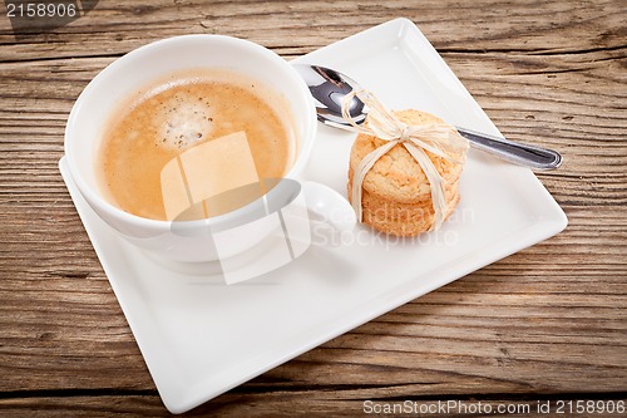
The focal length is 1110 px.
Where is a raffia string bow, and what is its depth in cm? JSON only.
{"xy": [410, 142], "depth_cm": 43.8}
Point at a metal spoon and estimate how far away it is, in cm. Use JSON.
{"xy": [341, 84], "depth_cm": 49.0}
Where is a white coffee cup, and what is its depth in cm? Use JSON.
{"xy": [158, 68], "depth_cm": 46.5}
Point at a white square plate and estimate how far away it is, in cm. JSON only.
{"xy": [327, 279], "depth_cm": 43.7}
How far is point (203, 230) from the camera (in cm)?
40.1
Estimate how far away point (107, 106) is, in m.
0.46
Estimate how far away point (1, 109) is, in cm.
52.2
